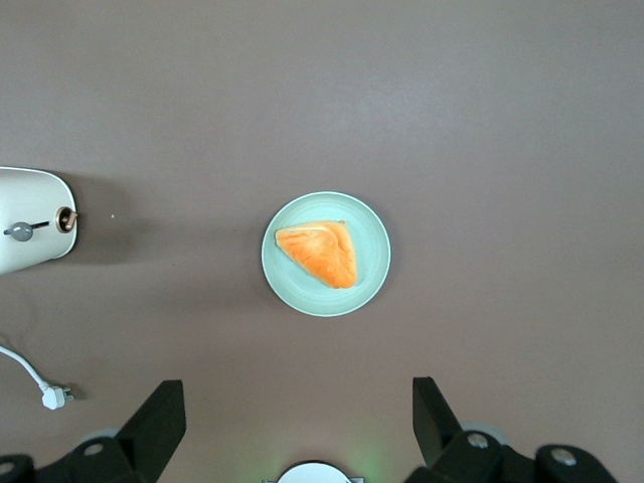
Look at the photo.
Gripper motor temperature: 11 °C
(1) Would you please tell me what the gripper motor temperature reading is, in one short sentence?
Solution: The gripper motor temperature is 11 °C.
(2) Quick sanity check: the point at (232,170) more than 32cm out from the camera?
Solution: yes
(3) Distance of the spot at (20,231) from camera < 20cm?
Solution: no
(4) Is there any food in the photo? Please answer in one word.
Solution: Yes
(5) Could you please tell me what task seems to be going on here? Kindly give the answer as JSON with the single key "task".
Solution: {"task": "handling a piece of food on a table"}
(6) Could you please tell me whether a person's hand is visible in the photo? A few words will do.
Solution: No, no hand is visible.
